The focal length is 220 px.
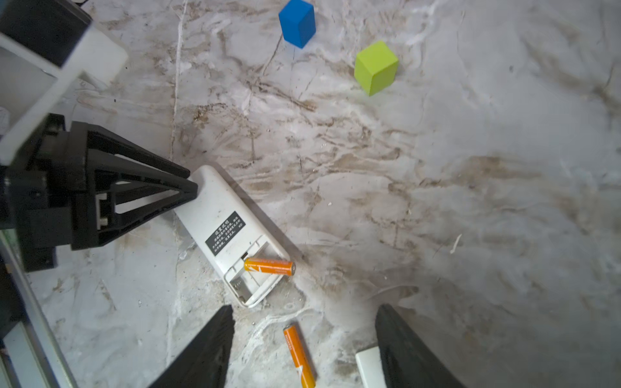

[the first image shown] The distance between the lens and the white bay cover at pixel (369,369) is 0.164 m.
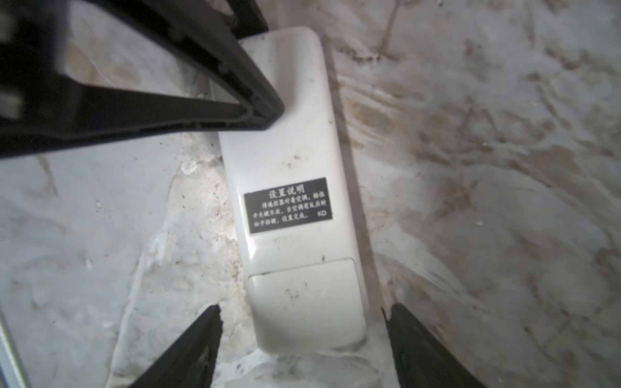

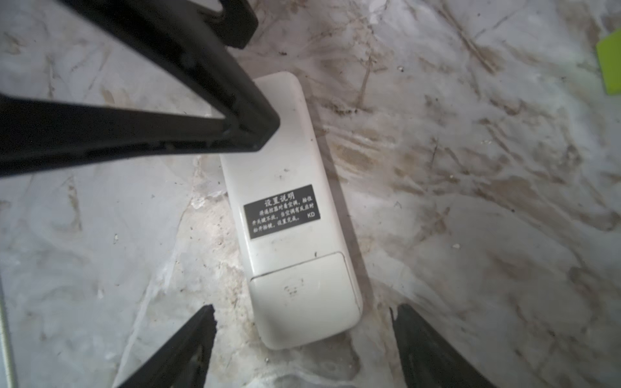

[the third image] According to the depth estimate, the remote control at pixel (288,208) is 0.111 m from the camera.
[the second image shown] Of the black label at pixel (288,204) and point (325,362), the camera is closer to the black label at pixel (288,204).
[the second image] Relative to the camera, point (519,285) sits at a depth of 0.108 m.
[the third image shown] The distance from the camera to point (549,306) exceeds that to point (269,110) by 0.044 m.
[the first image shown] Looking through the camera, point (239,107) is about 0.255 m away.
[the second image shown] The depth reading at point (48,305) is 0.125 m.
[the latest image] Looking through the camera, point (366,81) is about 0.136 m away.
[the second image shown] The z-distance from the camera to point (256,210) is 0.096 m.
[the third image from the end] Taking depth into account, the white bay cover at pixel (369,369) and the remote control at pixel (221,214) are 0.168 m apart.
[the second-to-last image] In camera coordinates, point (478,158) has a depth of 0.107 m.
